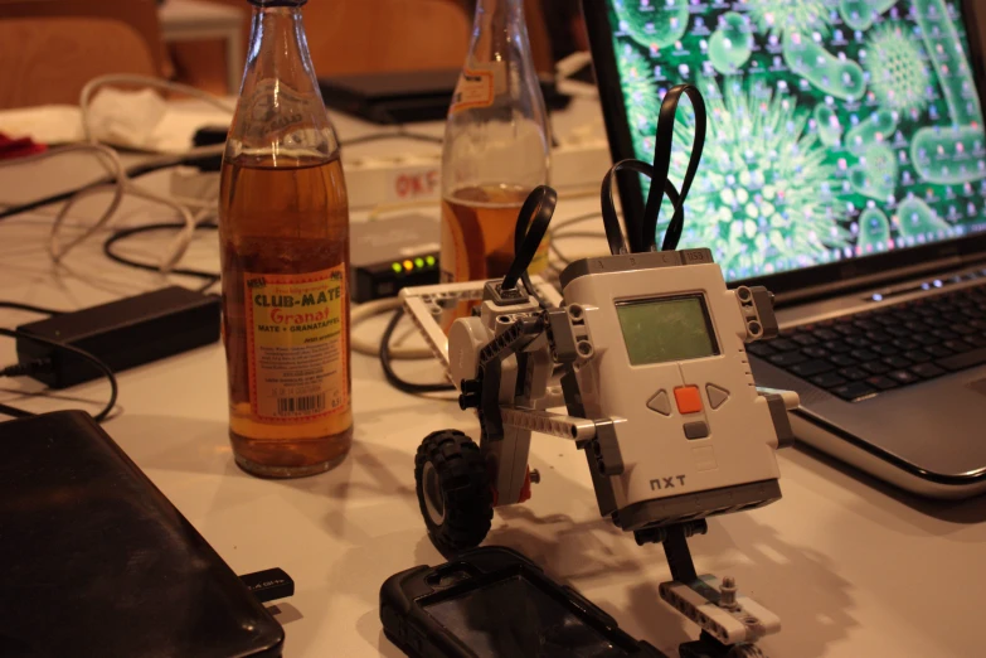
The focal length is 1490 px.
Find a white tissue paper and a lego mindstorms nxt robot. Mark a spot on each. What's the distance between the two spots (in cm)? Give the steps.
White tissue paper: pixel (126, 117), depth: about 133.8 cm
Lego mindstorms nxt robot: pixel (612, 398), depth: about 63.8 cm
Difference in the image plane: about 44.0 cm
Depth difference = 133.8 - 63.8 = 70.0 cm
Distance = sqrt(difference in the image plane^2 + depth difference^2) = sqrt(44.0^2 + 70.0^2) = 82.7 cm
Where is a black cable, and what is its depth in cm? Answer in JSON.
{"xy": [666, 165], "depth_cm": 67.9}
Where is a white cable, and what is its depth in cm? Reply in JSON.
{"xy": [145, 193], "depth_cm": 112.7}
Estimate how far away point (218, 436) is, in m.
0.83
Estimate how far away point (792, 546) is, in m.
0.74
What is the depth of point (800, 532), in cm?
75.4
